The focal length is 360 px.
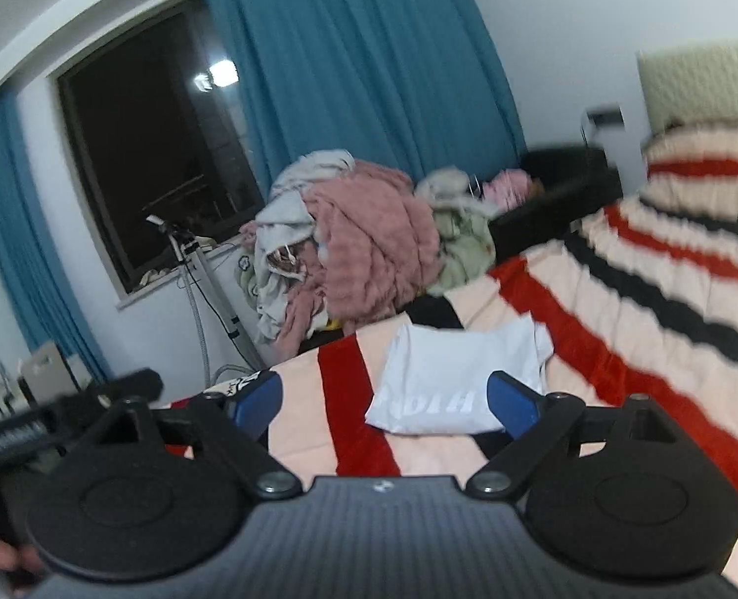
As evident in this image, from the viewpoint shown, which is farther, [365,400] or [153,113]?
[153,113]

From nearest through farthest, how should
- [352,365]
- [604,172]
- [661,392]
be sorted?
1. [661,392]
2. [352,365]
3. [604,172]

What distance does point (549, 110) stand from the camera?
59.24 inches

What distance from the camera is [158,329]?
176.9 cm

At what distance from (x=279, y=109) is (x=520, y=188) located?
1.178 metres

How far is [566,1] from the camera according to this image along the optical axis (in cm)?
96.4

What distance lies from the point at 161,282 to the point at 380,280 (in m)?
1.227

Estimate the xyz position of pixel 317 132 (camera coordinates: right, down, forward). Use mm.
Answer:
(-255, -799, 1620)

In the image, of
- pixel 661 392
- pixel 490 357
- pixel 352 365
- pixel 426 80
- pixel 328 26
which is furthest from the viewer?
pixel 426 80

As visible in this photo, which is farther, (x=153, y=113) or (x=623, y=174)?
(x=153, y=113)

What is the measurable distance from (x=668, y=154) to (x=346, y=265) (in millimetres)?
1113

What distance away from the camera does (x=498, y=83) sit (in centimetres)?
168.5

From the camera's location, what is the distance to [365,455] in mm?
493

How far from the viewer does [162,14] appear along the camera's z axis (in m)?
1.348

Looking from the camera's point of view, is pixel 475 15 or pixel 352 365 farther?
pixel 475 15

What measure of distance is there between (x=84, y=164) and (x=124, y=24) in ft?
2.749

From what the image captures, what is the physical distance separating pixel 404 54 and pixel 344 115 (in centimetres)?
47.0

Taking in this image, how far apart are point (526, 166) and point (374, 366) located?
157.1 cm

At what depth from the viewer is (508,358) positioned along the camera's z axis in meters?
0.525

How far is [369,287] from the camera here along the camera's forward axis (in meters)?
1.213

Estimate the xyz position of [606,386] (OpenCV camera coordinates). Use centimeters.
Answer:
(32.3, 12.3, 41.6)

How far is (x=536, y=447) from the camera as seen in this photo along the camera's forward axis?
6.5 cm

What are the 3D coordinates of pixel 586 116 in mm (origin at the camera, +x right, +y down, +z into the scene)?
(969, -814, 1279)
